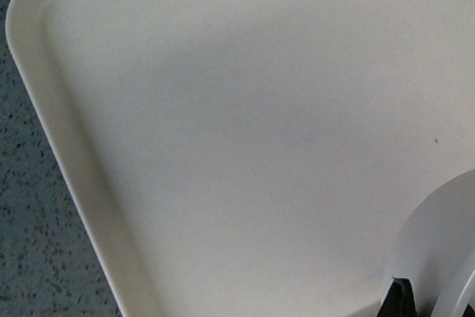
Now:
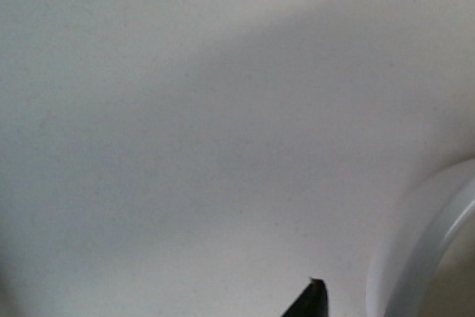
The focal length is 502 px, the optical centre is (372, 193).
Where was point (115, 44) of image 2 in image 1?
[184, 18]
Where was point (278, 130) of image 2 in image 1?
[289, 73]
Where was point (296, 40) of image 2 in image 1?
[301, 18]
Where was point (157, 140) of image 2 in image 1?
[210, 78]
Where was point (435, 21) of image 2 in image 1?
[389, 8]
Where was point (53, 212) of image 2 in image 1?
[140, 123]
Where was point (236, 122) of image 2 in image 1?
[262, 67]
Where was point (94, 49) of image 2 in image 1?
[170, 21]
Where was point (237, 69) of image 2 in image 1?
[263, 35]
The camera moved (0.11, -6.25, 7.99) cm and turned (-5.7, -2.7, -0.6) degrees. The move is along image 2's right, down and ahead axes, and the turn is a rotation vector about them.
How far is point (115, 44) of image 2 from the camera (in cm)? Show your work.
Same point in image 1: (184, 18)
Lens distortion: small
Without the rotation = (184, 18) rotated by (5.7, 2.7, 0.6) degrees = (206, -39)
Parallax in x = 206 - 115 = 91 px
Pixels from centre = 206 - 372 = -166 px
Depth = (focal length * move right - pixels from centre * move ahead) / parallax = (502 * 0.11 - (-166) * 7.99) / 91 = (55.22 - (-1326.34)) / 91 = 1381.56 / 91 = 15.2 cm
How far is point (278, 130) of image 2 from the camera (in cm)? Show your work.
Same point in image 1: (289, 73)
Lens distortion: small
Without the rotation = (289, 73) rotated by (5.7, 2.7, 0.6) degrees = (313, 19)
Parallax in y = 19 - 130 = -111 px
Pixels from centre = 19 - 193 = -174 px
Depth = (focal length * move down - pixels from centre * move ahead) / parallax = (502 * (-6.25) - (-174) * 7.99) / (-111) = (-3137.5 - (-1390.26)) / (-111) = -1747.24 / (-111) = 15.7 cm
